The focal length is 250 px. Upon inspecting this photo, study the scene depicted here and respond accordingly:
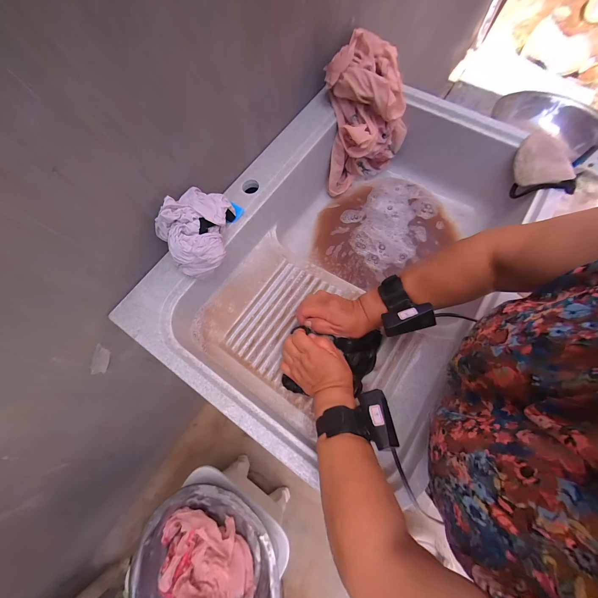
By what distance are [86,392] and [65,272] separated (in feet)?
0.989

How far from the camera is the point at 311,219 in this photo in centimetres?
70.6

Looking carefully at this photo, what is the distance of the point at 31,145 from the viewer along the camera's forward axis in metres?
0.255

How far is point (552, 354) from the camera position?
0.200 metres

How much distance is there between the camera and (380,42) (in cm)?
49.8

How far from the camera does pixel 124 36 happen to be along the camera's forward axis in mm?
270

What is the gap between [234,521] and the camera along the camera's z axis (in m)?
0.670

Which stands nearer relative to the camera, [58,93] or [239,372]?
[58,93]

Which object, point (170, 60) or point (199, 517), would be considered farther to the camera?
point (199, 517)

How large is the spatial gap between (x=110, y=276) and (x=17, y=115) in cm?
21.3

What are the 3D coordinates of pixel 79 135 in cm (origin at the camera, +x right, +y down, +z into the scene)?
(-24.3, -18.1, 28.0)

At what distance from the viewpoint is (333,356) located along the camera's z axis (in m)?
0.384

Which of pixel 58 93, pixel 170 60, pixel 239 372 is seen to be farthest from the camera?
pixel 239 372

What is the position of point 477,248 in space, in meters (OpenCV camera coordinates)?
(0.222, -0.063, 0.314)

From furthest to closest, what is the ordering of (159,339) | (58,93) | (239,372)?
(239,372)
(159,339)
(58,93)

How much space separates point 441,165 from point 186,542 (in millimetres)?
1172

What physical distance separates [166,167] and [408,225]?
0.590 metres

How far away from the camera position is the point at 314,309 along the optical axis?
16.01 inches

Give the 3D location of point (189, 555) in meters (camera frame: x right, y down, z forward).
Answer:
(-0.278, 0.652, 0.641)

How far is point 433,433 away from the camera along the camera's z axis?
27.8cm

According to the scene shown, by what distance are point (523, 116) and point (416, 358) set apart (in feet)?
6.141

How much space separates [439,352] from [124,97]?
22.51 inches

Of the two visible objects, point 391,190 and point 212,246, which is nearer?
point 212,246
